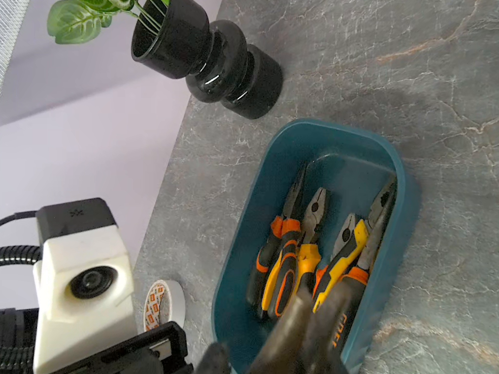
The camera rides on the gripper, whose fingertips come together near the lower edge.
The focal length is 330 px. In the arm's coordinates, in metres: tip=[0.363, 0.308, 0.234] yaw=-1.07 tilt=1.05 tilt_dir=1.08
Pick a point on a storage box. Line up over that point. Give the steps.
Storage box: at (406, 210)
Spot straight below the gripper: (269, 364)
Offset right in the image: about -0.019 m, ignoring height (the point only appears right of the landing spot because of the viewpoint)
Offset up in the image: about 0.081 m
Image right, in the arm's axes = (cos(yaw), sin(yaw)) = (cos(-1.07), sin(-1.07)) = (0.480, -0.877)
Image up, in the arm's axes = (-sin(yaw), cos(yaw)) = (0.877, 0.480)
Move = offset right * image right + offset up * image up = -0.019 * (0.480, -0.877) + 0.081 * (0.877, 0.480) = (0.062, 0.056) m
Target = tip + move = (0.363, 0.308) + (0.062, 0.056) = (0.425, 0.364) m
Length of the move = sqrt(0.062^2 + 0.056^2) = 0.084 m
Lined up before the move (within 0.02 m)? 0.084 >= 0.02, so no
